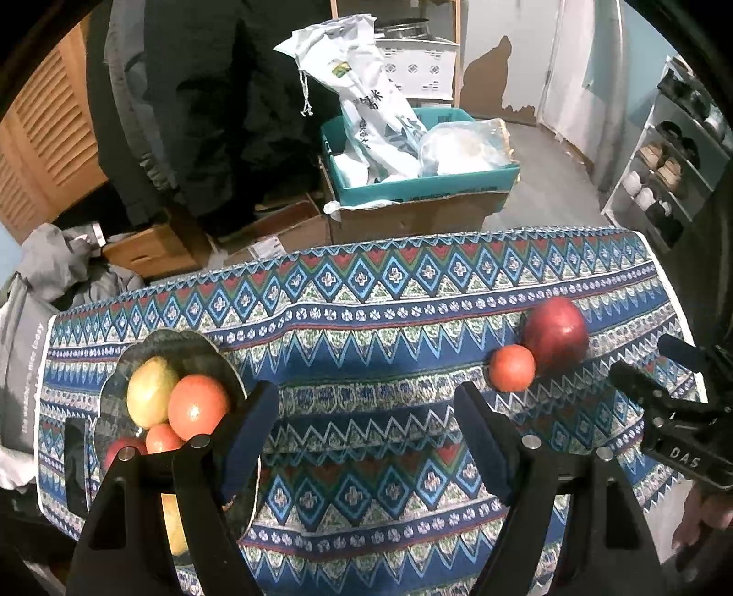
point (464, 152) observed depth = 17.3 inches
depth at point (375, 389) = 9.4 inches
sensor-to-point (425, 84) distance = 19.7 inches
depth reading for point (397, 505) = 7.4 inches
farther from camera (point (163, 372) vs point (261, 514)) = point (163, 372)
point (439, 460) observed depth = 8.4 inches
